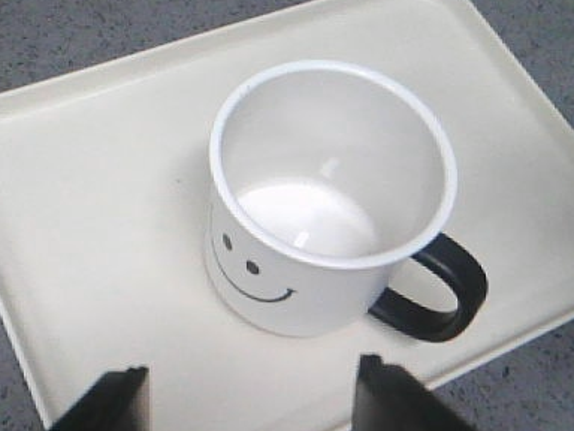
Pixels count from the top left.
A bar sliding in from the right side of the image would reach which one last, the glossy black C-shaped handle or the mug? the mug
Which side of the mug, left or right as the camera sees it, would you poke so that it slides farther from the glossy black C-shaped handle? right
